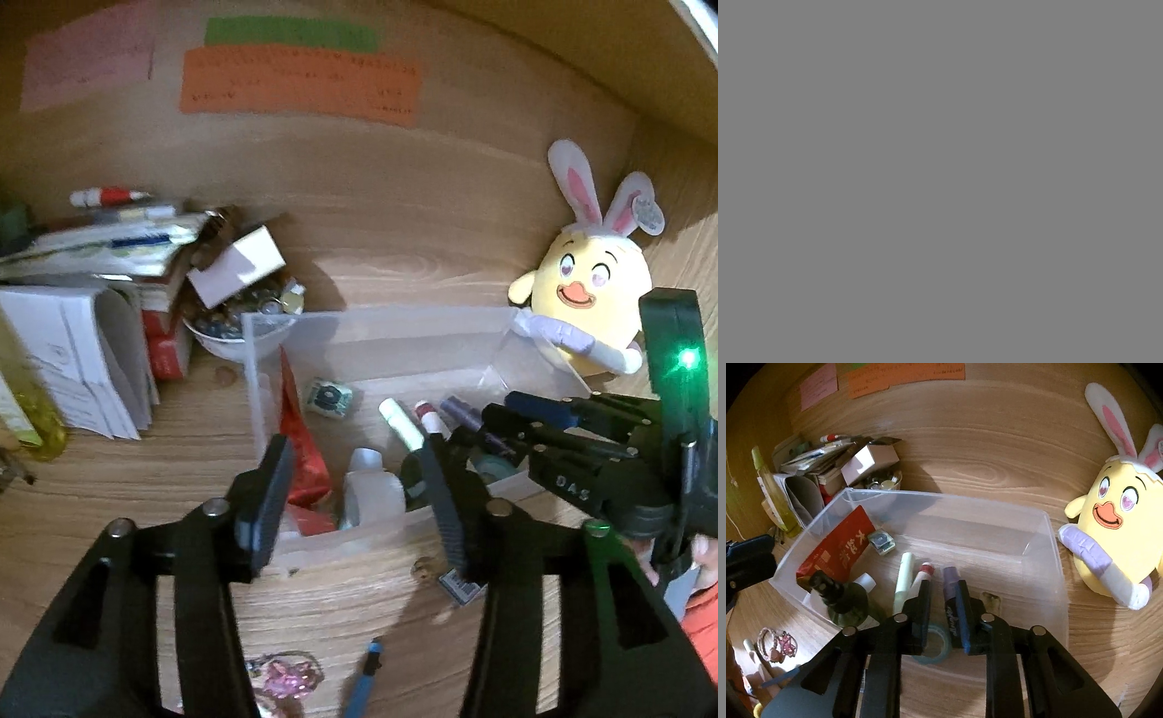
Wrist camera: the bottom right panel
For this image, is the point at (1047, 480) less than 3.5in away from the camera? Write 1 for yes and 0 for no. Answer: 0
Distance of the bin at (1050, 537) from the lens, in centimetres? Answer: 13.0cm
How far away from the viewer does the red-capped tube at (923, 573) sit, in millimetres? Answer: 175mm
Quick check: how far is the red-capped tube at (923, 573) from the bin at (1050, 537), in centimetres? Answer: 13.2cm
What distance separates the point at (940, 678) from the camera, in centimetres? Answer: 11.9cm
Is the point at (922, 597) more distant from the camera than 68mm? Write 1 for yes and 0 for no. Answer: 1
